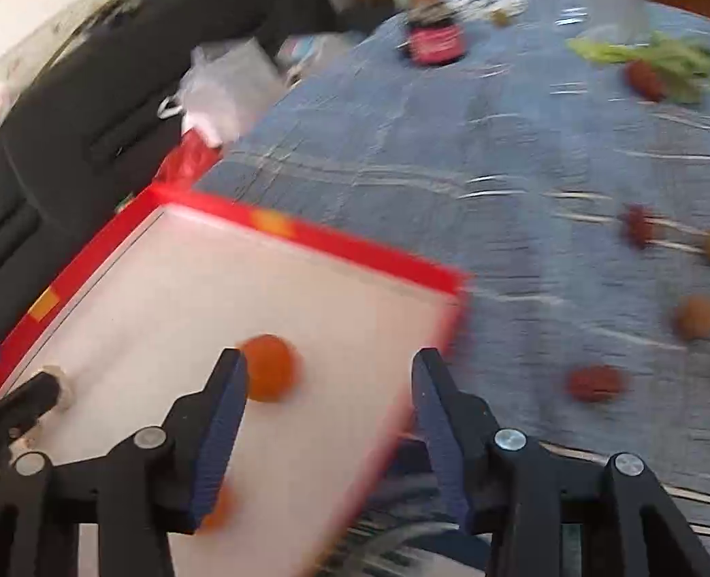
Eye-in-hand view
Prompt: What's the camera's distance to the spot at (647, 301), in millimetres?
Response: Approx. 185 millimetres.

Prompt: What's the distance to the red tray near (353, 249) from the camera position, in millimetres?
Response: Approx. 229 millimetres.

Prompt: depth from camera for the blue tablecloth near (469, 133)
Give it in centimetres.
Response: Approx. 29.6 centimetres.

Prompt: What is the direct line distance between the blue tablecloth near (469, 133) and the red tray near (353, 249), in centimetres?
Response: Approx. 14.6 centimetres.

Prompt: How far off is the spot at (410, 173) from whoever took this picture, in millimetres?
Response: Approx. 286 millimetres.

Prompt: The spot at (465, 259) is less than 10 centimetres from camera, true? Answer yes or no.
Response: No.

